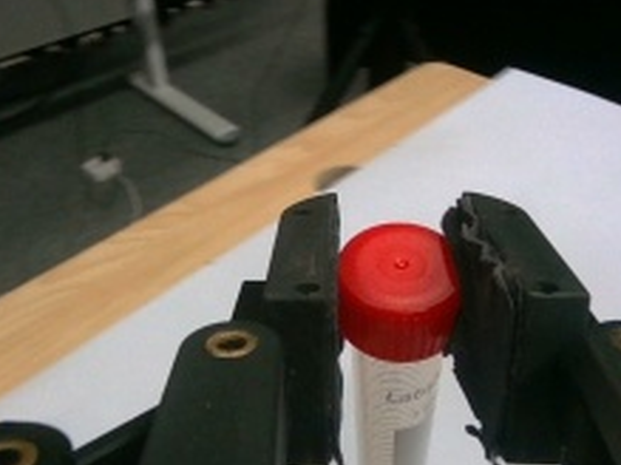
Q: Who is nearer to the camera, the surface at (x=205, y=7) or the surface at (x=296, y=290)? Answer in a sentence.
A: Comparing the surface at (x=205, y=7) with the surface at (x=296, y=290), the nearer to the camera is the surface at (x=296, y=290).
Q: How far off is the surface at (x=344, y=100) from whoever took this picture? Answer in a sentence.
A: In camera coordinates, the surface at (x=344, y=100) has a depth of 1.75 meters.
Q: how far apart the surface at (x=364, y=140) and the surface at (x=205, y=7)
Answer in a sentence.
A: The surface at (x=364, y=140) and the surface at (x=205, y=7) are 2.05 meters apart.
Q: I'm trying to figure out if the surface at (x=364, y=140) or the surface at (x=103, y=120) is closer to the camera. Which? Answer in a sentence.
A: Between the surface at (x=364, y=140) and the surface at (x=103, y=120), the lens is nearest to the surface at (x=364, y=140).
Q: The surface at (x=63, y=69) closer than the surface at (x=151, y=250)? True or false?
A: False
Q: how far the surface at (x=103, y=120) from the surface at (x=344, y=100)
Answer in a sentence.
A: In the real scene, the surface at (x=103, y=120) and the surface at (x=344, y=100) are separated by 0.69 meters, point to point.
